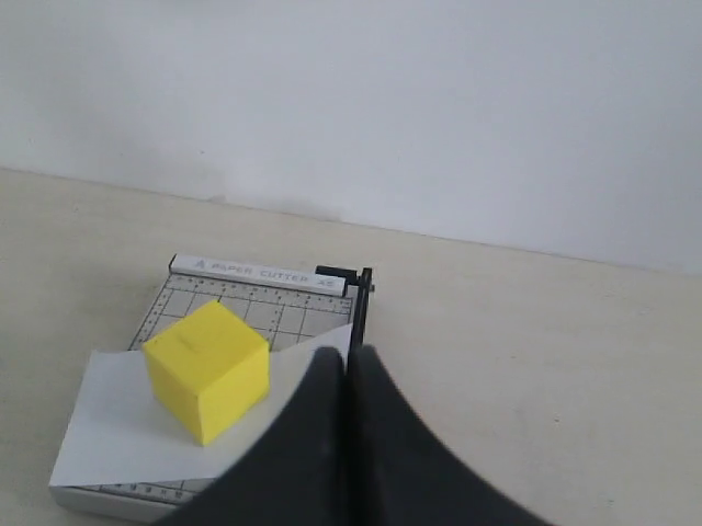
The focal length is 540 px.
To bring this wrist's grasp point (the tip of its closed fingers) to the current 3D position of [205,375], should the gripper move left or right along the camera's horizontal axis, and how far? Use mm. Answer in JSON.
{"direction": "left", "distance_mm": 92}

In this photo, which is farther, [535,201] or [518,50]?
[535,201]

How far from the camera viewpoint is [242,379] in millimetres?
378

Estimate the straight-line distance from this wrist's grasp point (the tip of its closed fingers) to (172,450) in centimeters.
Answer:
30.8

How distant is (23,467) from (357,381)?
1.343ft

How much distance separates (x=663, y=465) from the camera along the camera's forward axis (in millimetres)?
439

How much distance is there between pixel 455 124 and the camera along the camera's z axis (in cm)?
53.7

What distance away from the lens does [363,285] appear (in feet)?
1.663

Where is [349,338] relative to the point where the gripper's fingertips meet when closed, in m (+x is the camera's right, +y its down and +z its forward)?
(0.003, 0.053, 0.329)

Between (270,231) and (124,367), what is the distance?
9.38 inches

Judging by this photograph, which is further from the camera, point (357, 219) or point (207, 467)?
point (357, 219)

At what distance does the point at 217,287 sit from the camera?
0.501 m

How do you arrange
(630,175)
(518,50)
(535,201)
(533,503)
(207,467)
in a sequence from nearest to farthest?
(207,467), (533,503), (518,50), (630,175), (535,201)

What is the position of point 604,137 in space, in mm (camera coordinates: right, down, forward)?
(246, -91, 519)

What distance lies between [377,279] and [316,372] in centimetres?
47.5

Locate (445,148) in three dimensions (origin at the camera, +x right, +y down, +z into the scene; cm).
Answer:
(10.3, -8.6, 55.6)

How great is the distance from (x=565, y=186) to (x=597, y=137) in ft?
0.202

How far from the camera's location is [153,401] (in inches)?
16.00

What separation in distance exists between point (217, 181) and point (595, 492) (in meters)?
0.482

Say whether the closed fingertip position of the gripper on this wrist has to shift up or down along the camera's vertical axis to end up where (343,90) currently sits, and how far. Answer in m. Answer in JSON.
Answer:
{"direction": "up", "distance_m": 0.174}

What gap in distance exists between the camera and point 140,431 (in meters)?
0.388

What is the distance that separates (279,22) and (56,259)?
331 millimetres

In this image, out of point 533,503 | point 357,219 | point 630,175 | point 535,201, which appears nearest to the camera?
point 533,503

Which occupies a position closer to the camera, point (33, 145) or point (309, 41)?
point (309, 41)

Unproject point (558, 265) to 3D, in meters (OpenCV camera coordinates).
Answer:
(0.239, 0.037, 0.611)

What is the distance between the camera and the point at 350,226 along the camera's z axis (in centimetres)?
64.0

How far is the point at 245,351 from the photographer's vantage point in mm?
375
